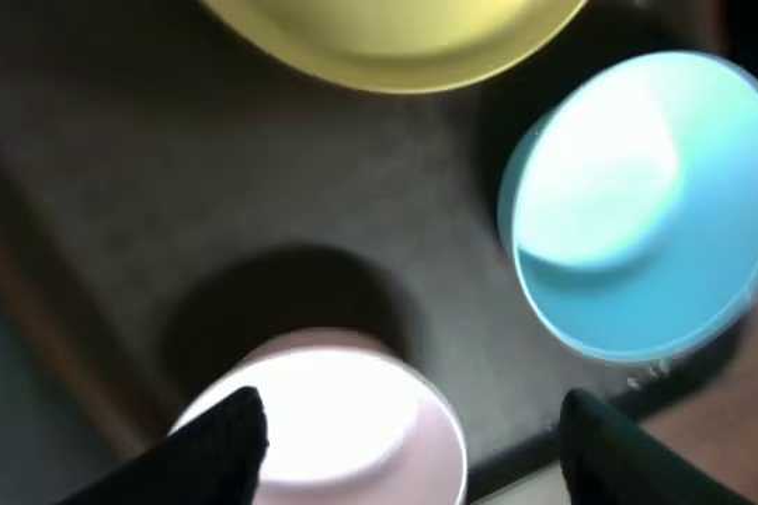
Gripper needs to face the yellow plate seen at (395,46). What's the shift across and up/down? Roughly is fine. Approximately 0 cm left and 7 cm up.
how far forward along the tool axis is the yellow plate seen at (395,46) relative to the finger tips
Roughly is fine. Roughly 13 cm ahead of the tips.
